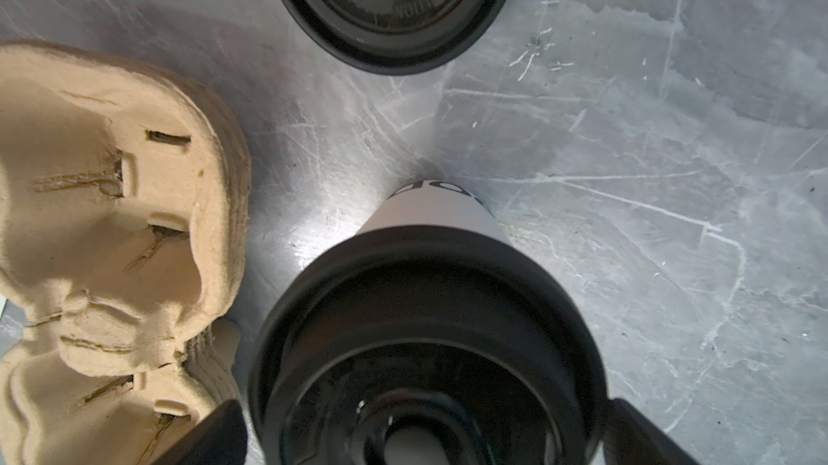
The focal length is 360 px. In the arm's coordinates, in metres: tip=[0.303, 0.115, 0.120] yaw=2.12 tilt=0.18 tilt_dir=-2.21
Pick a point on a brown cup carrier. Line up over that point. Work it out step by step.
Brown cup carrier: at (95, 150)
Where the gripper would land: (432, 247)
Offset right in the image ≈ -0.152 m
Offset up in the image ≈ 0.052 m
Image right, in the arm's axes = (cos(yaw), sin(yaw)) = (cos(2.12), sin(2.12)) = (-0.522, 0.853)
Image up, in the arm's axes = (-sin(yaw), cos(yaw)) = (-0.853, -0.522)
Move = offset right · image right + offset up · image up = -0.152 · (-0.522, 0.853) + 0.052 · (-0.853, -0.522) = (0.035, -0.157) m
New position = tip + move = (0.303, 0.115) + (0.035, -0.157) = (0.338, -0.042) m
Length of the move = √(0.035² + (-0.157)²) = 0.161 m
Lined up before moving (within 0.02 m)? 0.161 ≥ 0.02, so no
